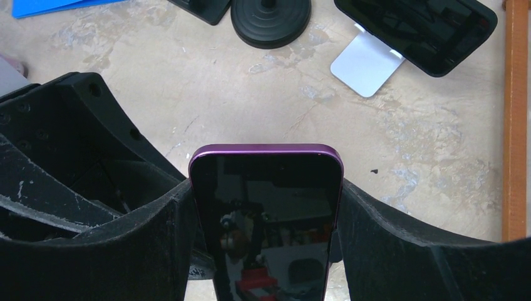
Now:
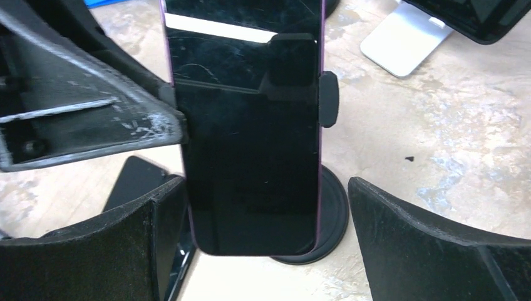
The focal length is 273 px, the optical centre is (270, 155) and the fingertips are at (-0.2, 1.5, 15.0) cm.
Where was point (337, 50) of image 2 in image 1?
[309, 69]
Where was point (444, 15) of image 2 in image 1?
[401, 49]
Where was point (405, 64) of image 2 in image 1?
[369, 86]
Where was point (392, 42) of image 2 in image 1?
[358, 65]
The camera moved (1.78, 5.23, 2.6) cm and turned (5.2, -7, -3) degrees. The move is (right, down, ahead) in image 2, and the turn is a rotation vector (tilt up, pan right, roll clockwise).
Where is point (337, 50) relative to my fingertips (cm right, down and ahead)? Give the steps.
Same point in image 1: (309, 69)
Lens distortion: small
Without the rotation = (309, 69) rotated by (-5.2, 7, 3) degrees = (346, 97)
Parallax in y = 97 − 50 = 47 px
Pixels from centre = 97 − 155 = -58 px
Depth = (focal length × move down − pixels from centre × move ahead) / parallax = (273 × 5.23 − (-58) × 2.6) / 47 = (1427.79 − (-150.8)) / 47 = 1578.59 / 47 = 33.6 cm
Right of the camera = (x − centre x) × depth / focal length = (337 − 270) × 33.6 / 273 = 8.2 cm
Down from the camera = (y − centre y) × depth / focal length = (50 − 155) × 33.6 / 273 = -12.9 cm
Offset = (right, down, depth) − fingertips = (8.2, -12.9, 33.6) − (-0.2, 1.5, 15.0) = (8.4, -14.4, 18.6) cm
If I closed now, would that point be between the fingertips? no
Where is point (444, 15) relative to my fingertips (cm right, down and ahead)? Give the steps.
Same point in image 1: (401, 49)
Lens distortion: small
Without the rotation = (401, 49) rotated by (-5.2, 7, 3) degrees = (445, 78)
Parallax in y = 78 − 15 = 63 px
Pixels from centre = 78 − 155 = -77 px
Depth = (focal length × move down − pixels from centre × move ahead) / parallax = (273 × 5.23 − (-77) × 2.6) / 63 = (1427.79 − (-200.2)) / 63 = 1627.99 / 63 = 25.8 cm
Right of the camera ≈ 16.6 cm
Down from the camera ≈ -13.3 cm
Offset = (right, down, depth) − fingertips = (16.6, -13.3, 25.8) − (-0.2, 1.5, 15.0) = (16.8, -14.8, 10.8) cm
If I closed now, would that point be between the fingertips? no
